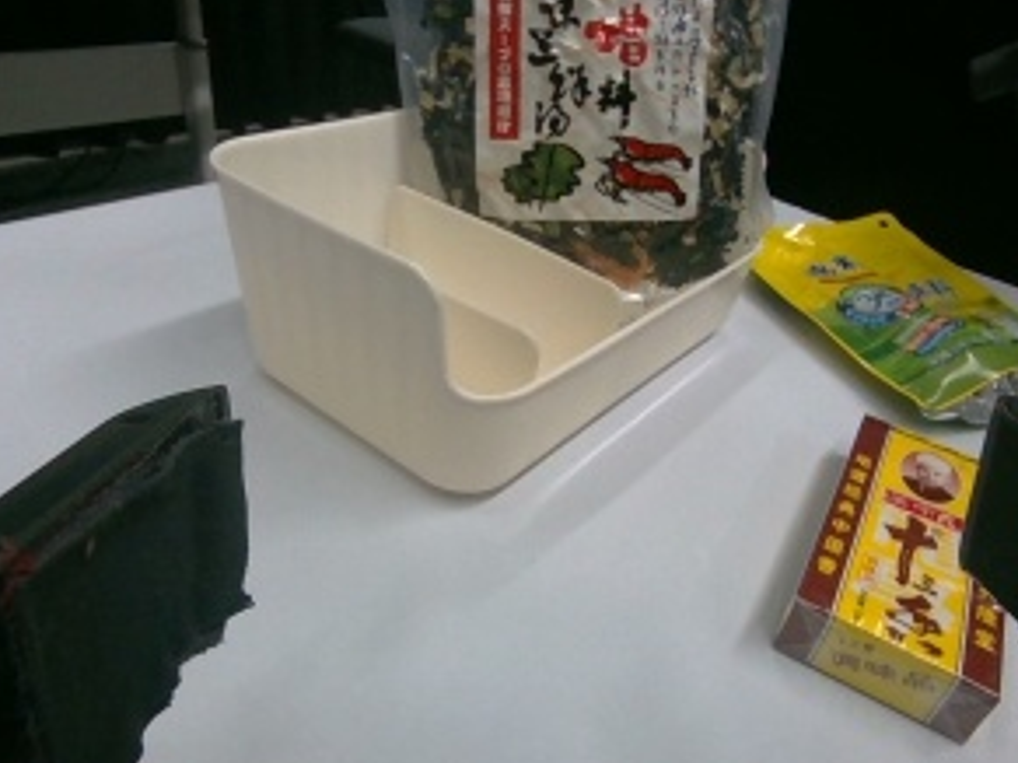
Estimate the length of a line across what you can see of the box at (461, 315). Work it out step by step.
Physical span ≈ 16.9 cm
Edges: (229, 225), (636, 384)
Span in pixels = sqrt((636 - 229)^2 + (384 - 225)^2) = 437 px
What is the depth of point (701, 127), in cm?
32.9
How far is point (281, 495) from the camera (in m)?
0.264
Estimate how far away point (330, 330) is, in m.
0.261
